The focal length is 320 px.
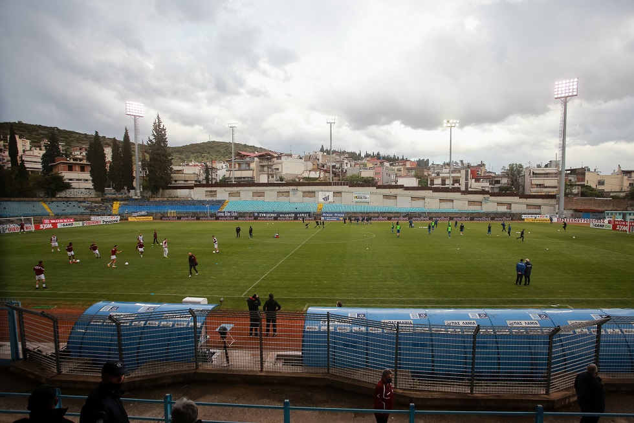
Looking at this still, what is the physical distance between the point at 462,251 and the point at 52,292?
26.4 metres

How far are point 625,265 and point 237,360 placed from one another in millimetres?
24894

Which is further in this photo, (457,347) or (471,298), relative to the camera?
(471,298)

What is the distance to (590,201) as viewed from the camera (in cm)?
6250

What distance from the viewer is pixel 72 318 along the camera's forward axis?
7.02 metres

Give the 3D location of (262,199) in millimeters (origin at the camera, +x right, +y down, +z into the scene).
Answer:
(-12566, -2859, 74000)

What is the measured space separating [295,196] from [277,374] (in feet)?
221

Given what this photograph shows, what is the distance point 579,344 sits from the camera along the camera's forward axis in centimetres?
649

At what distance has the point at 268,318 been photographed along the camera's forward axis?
874 cm

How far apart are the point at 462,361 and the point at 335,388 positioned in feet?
8.57

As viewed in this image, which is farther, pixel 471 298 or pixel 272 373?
pixel 471 298

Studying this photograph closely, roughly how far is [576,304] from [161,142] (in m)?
79.3

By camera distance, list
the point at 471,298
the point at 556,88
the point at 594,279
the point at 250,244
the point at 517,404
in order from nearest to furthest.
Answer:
the point at 517,404, the point at 471,298, the point at 594,279, the point at 250,244, the point at 556,88

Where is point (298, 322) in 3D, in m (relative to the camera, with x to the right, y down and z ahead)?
(-0.62, 3.74, 10.70)

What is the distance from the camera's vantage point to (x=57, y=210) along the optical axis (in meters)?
55.8

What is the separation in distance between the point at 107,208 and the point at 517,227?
7032cm

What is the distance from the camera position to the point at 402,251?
25594 millimetres

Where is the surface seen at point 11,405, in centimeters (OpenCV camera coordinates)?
(-559, 356, 583)

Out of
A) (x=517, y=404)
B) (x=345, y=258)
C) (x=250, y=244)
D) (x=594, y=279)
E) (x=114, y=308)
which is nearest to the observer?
(x=517, y=404)

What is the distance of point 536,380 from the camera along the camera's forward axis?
6.22m

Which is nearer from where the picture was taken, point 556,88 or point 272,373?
point 272,373

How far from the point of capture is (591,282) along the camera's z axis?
1634cm

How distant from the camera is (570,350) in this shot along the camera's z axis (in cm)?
642
